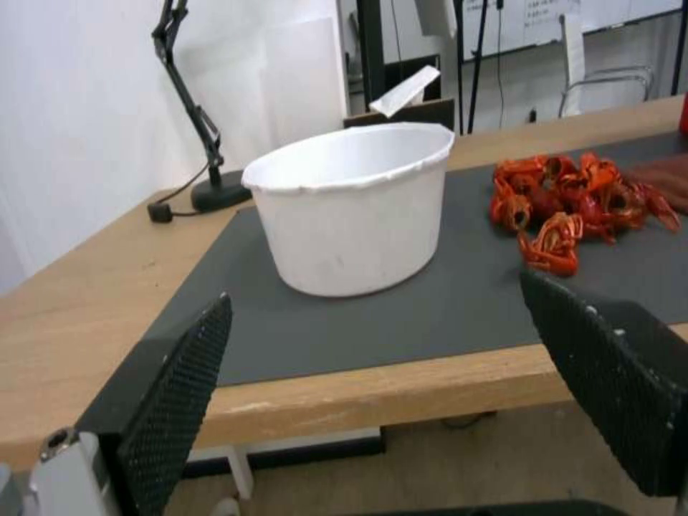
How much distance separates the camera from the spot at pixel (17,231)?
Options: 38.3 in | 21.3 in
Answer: 38.3 in
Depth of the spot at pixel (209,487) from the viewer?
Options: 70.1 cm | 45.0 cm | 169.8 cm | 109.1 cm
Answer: 109.1 cm
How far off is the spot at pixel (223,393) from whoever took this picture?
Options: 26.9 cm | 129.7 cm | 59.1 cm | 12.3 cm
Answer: 26.9 cm
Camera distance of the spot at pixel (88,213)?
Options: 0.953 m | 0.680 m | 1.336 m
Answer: 0.953 m
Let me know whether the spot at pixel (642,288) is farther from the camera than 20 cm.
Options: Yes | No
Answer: Yes
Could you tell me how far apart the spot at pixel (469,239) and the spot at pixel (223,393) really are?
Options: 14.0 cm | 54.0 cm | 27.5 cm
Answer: 27.5 cm
